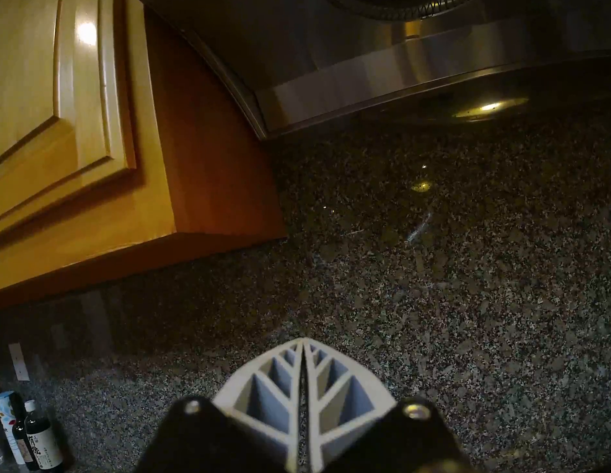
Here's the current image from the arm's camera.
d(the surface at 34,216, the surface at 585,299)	27.6 inches
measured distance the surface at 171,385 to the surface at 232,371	5.8 inches
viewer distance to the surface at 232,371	21.4 inches
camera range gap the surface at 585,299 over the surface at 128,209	5.2 inches
